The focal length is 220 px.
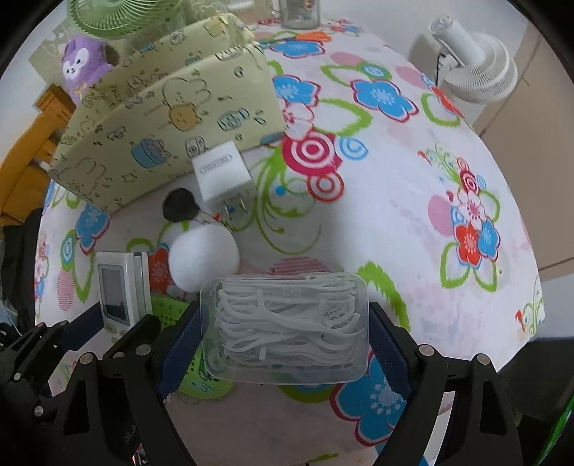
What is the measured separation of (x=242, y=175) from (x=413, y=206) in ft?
0.454

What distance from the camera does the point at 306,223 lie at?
0.536ft

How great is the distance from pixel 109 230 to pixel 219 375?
0.633 feet

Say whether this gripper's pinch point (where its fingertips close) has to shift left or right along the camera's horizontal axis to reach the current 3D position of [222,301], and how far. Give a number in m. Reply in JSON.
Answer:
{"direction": "left", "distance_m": 0.034}

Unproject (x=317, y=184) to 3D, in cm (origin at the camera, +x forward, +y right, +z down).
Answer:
(17.2, 2.6, -4.9)

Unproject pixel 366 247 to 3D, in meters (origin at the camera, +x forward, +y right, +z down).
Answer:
(0.155, 0.060, 0.002)

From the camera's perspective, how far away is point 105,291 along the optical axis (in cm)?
11.7

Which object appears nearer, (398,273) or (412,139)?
(398,273)

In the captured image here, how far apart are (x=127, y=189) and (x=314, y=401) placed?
237 mm

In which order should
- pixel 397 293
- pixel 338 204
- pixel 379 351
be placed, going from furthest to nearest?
pixel 338 204 > pixel 397 293 > pixel 379 351

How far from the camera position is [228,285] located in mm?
114

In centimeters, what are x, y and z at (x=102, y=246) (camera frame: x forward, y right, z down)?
(17.7, -19.6, 0.2)

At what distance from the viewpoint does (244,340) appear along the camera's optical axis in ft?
0.342

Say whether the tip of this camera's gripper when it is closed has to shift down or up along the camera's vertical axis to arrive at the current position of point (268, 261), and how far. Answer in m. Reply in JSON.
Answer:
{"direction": "up", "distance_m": 0.025}

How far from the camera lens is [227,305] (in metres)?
0.110

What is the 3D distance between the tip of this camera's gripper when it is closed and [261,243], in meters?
0.054

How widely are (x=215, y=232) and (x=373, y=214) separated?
119mm

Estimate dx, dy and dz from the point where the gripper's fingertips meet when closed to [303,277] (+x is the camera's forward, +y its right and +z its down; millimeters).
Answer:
(-17, 8, -20)

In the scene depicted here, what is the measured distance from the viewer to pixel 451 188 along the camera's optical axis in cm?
16.0

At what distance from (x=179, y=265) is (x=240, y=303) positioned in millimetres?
67

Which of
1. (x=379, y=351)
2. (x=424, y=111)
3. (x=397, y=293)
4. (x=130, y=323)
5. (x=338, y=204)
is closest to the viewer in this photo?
(x=379, y=351)

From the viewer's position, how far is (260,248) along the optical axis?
0.531ft

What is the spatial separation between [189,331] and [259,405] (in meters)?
0.092

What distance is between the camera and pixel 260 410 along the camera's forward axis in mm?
130

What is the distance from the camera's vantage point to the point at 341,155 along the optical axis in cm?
17.7

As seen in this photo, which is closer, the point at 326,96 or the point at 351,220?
the point at 351,220

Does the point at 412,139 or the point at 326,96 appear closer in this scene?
the point at 412,139
